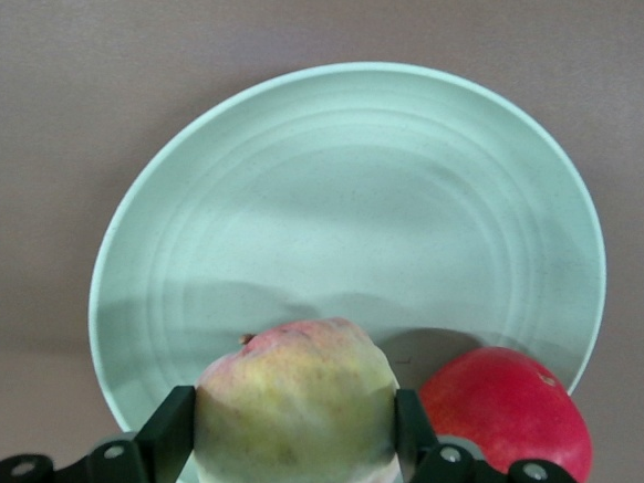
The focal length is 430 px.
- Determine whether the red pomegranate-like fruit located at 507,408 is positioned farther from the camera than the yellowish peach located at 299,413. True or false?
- True.
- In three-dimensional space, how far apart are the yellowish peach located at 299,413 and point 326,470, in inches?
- 0.7 inches.
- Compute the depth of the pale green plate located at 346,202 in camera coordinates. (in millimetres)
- 190 millimetres.
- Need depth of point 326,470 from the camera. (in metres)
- 0.124 metres.
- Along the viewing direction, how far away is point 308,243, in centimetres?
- 19.4 centimetres.
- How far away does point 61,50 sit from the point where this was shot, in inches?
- 6.6 inches.
